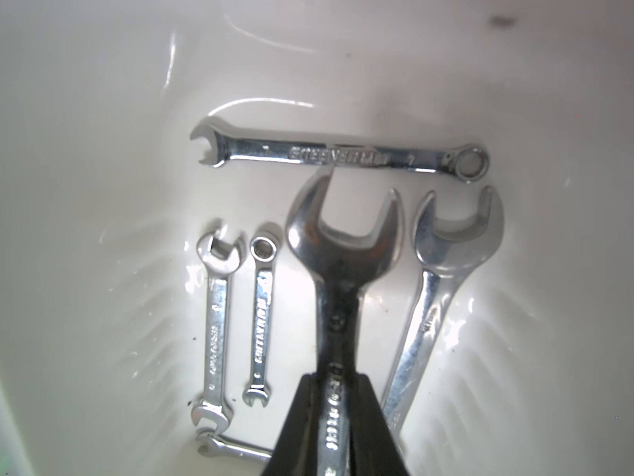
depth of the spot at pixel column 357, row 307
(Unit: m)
0.084 metres

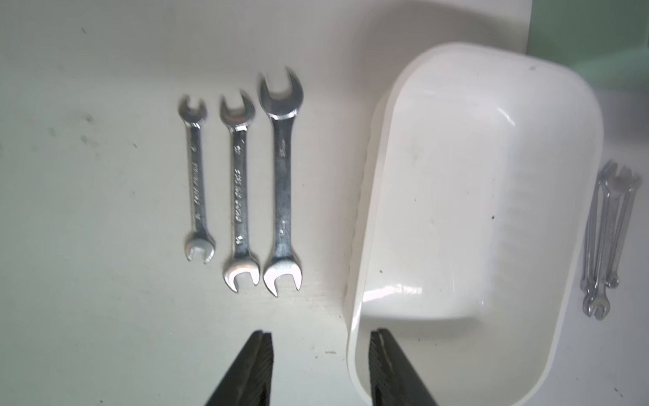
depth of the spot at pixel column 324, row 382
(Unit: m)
0.283 metres

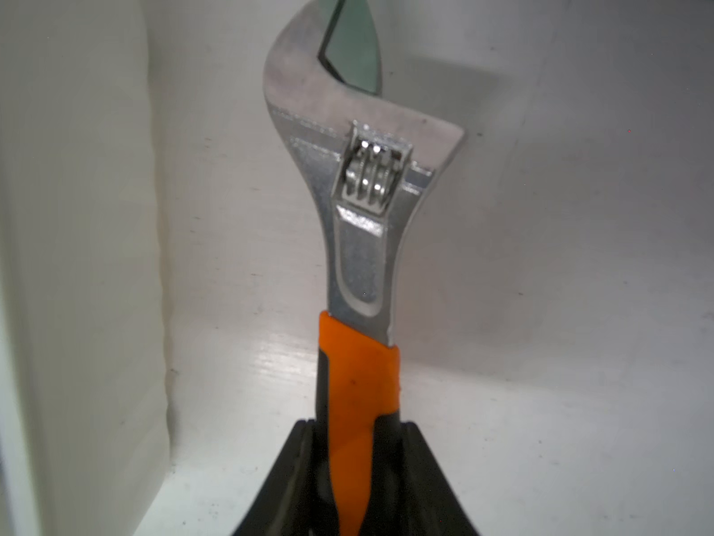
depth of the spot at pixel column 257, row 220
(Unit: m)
0.112 metres

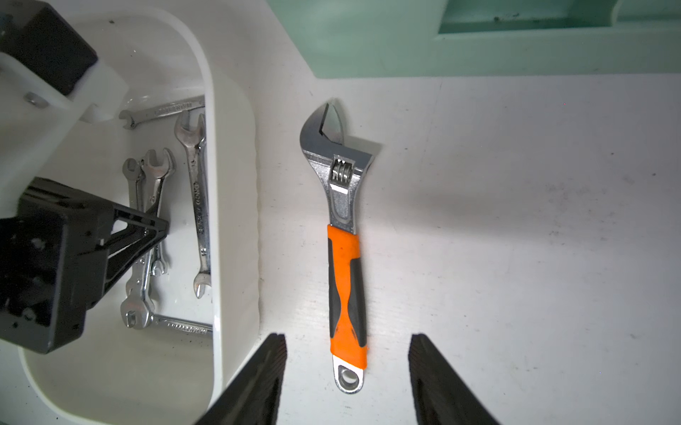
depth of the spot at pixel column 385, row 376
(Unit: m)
0.187 metres

